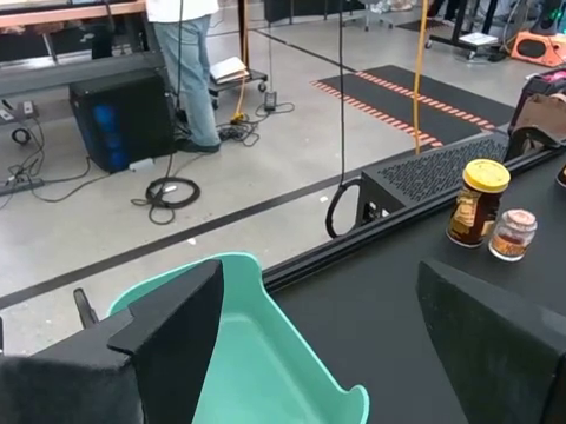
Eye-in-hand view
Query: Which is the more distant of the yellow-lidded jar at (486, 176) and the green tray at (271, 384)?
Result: The yellow-lidded jar
